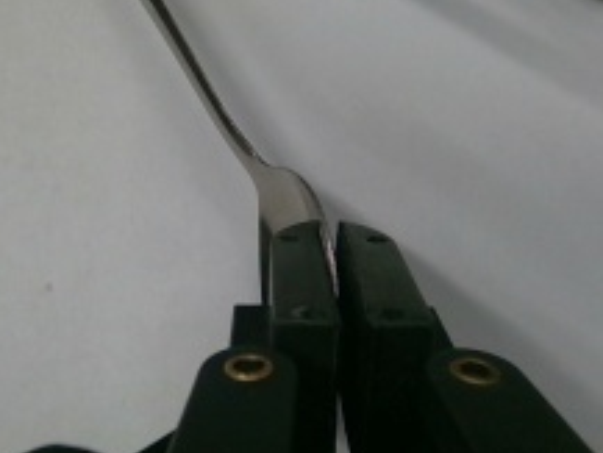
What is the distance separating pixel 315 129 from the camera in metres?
0.151

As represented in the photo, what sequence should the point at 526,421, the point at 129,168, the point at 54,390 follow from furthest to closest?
the point at 129,168
the point at 54,390
the point at 526,421

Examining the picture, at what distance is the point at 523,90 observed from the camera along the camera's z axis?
153 millimetres

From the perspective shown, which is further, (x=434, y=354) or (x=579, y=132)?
(x=579, y=132)

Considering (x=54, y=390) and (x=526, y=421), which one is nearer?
(x=526, y=421)

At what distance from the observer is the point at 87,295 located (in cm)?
13.5

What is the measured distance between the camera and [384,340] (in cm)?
7.4

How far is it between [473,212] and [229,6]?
0.087 metres

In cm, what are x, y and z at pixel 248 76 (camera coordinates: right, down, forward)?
(-1.4, -3.9, 15.7)

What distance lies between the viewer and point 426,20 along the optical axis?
6.43 inches

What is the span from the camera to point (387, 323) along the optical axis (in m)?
0.074

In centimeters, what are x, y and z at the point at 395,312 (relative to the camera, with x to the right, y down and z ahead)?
(1.2, 1.1, 7.7)

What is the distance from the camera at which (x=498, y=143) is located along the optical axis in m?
0.148

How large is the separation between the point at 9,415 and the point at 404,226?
3.78 inches

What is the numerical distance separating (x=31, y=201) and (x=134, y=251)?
0.032 metres

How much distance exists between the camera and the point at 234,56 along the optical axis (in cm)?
16.0

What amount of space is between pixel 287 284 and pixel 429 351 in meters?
0.021

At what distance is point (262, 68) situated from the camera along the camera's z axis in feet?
0.520

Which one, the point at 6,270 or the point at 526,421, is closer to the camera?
the point at 526,421

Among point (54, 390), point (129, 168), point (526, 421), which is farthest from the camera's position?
point (129, 168)

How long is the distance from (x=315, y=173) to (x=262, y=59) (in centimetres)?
3.7

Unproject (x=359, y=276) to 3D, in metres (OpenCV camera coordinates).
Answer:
(0.008, 0.007, 0.085)

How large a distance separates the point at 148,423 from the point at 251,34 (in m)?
0.103
